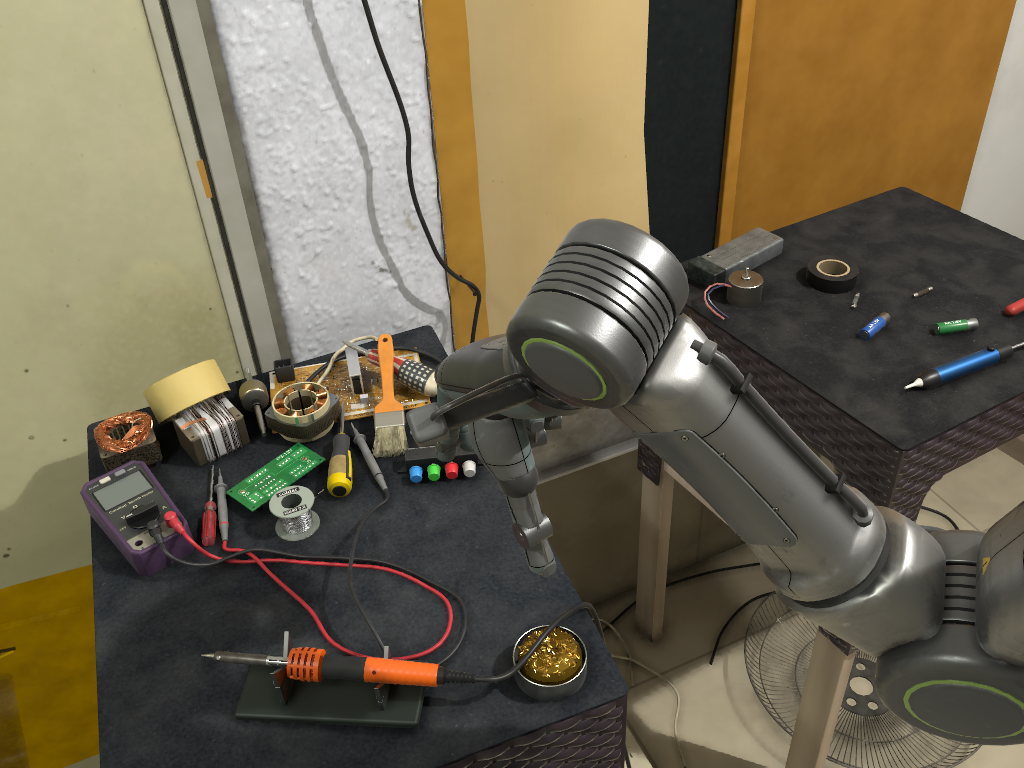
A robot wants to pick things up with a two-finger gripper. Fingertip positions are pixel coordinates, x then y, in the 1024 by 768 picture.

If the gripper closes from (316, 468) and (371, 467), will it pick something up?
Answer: Yes

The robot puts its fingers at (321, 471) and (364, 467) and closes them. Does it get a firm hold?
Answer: Yes

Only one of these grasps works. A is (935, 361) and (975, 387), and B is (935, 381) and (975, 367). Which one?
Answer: A

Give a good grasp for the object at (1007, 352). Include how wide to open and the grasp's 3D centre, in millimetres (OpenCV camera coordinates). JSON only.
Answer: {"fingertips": [[934, 359], [981, 387]], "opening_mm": 62, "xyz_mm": [493, -11, 1083]}

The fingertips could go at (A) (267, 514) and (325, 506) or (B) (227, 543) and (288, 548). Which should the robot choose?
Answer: A

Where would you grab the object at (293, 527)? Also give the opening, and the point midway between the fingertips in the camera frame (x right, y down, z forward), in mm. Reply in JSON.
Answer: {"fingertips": [[263, 528], [328, 510]], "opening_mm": 63, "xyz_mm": [-209, 131, 947]}

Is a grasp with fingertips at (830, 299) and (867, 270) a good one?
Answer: No

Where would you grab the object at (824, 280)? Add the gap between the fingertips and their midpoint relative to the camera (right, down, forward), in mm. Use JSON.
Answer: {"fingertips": [[798, 273], [864, 282]], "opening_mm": 82, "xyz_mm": [406, -135, 1246]}

